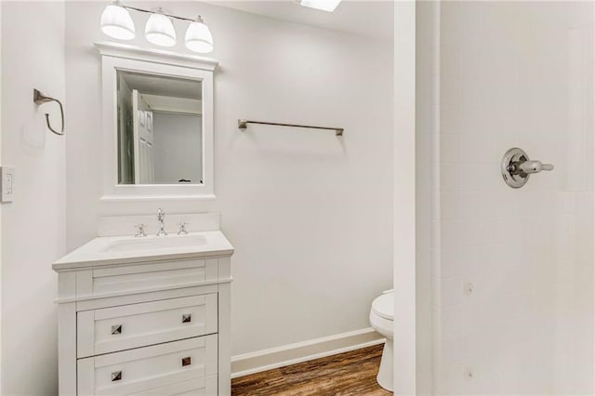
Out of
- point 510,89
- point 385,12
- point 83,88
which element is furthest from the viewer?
point 385,12

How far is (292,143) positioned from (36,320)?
5.19ft

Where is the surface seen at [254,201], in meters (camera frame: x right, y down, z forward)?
(-0.28, 0.02, 1.94)

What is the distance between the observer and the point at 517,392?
1136mm

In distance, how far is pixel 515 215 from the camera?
3.68 ft

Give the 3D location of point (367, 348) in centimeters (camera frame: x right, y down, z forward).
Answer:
(51, 110, 222)

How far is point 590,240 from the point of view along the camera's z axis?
1.21m

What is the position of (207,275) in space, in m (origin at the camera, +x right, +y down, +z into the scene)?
(-0.41, 0.35, 1.37)

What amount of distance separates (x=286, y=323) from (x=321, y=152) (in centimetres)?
117

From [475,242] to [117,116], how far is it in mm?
1809

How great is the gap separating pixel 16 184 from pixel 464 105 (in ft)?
5.38

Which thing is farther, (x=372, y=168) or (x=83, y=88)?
(x=372, y=168)

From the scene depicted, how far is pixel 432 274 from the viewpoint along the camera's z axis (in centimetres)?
98

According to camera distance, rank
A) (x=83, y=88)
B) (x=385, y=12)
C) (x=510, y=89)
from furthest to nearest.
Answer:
(x=385, y=12), (x=83, y=88), (x=510, y=89)

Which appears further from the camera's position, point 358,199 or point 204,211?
point 358,199

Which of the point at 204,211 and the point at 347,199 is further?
the point at 347,199

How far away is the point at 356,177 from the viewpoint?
2207 mm

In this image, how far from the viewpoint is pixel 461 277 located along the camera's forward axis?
1011mm

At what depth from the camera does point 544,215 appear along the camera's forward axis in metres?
1.21

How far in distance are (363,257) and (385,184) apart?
1.87 feet

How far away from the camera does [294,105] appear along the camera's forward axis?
202 centimetres

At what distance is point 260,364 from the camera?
1.94 metres

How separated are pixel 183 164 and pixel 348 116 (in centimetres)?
117
